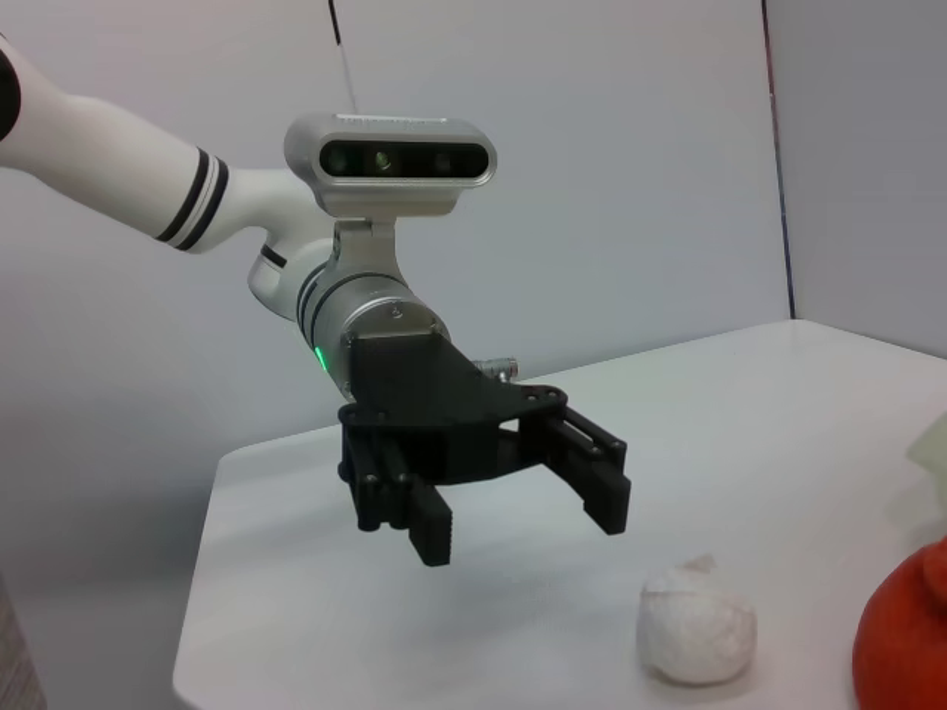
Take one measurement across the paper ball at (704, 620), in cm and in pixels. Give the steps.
Actual size ≈ 5.2 cm
Opposite edges: (638, 620), (756, 620)
Size in the image = 756 - 638 = 118 px
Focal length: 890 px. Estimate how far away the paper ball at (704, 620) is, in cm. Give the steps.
Distance = focal length × actual size / size in the image = 890 × 5.2 / 118 = 39.2 cm
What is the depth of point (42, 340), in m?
0.83
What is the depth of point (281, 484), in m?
0.74
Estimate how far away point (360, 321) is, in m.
0.43
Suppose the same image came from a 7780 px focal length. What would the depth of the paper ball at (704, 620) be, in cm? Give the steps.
Distance = focal length × actual size / size in the image = 7780 × 5.2 / 118 = 342.8 cm
